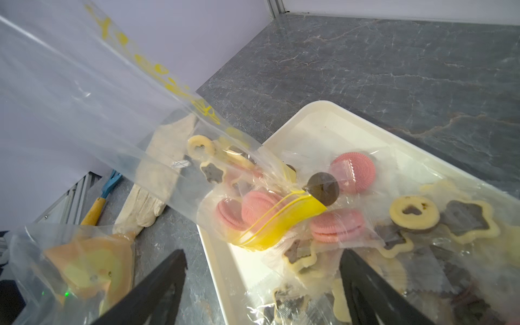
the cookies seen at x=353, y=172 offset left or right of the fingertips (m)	0.094 to the right
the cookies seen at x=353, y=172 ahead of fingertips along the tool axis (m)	0.101
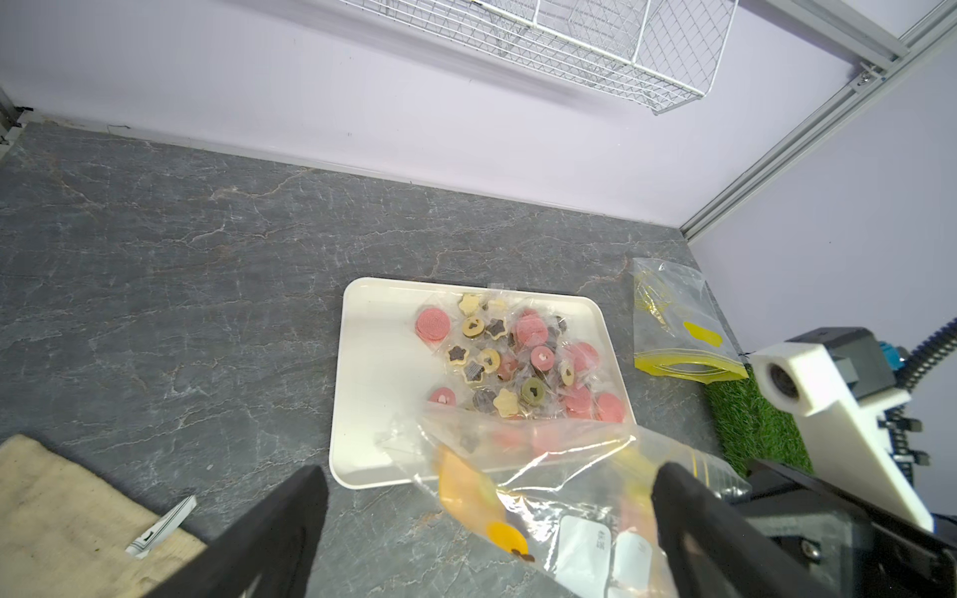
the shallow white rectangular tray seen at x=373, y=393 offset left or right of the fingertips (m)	0.124 to the left
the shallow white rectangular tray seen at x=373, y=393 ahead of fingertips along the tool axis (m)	0.232
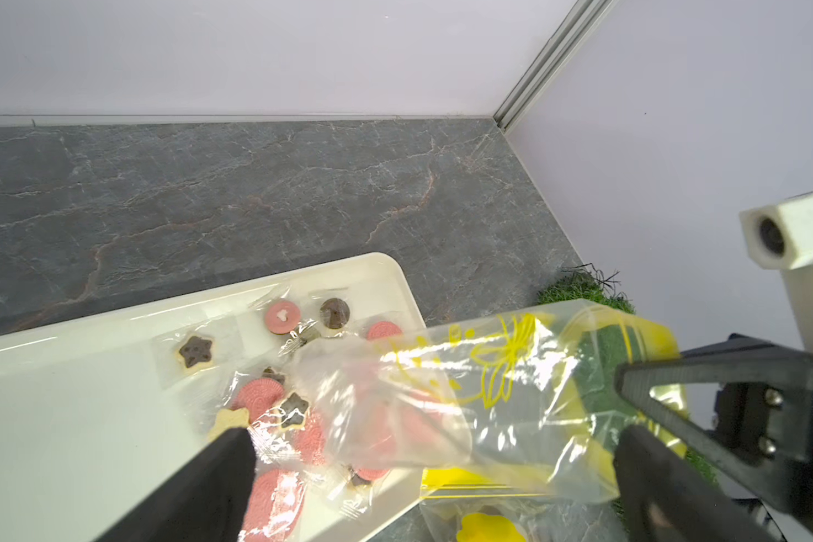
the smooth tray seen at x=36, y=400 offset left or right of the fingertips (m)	0.269 to the left
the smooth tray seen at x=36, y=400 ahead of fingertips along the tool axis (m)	0.120
